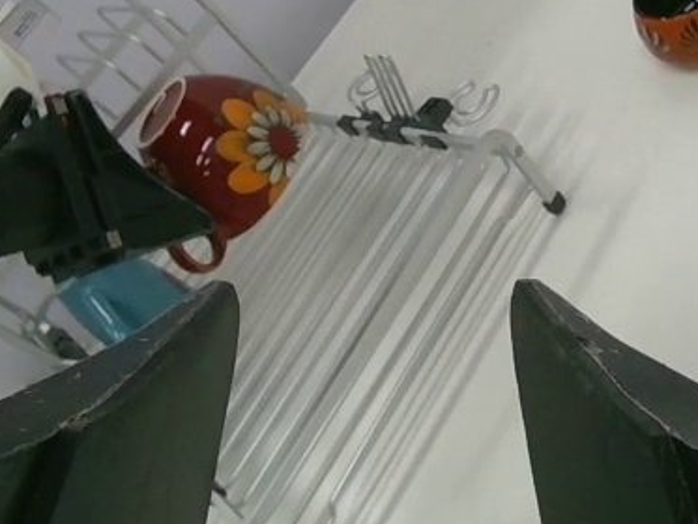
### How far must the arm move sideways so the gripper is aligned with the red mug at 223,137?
Maybe 0.101 metres left.

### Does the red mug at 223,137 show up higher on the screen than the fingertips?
Yes.

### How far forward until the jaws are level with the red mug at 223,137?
Looks like 0.244 metres.

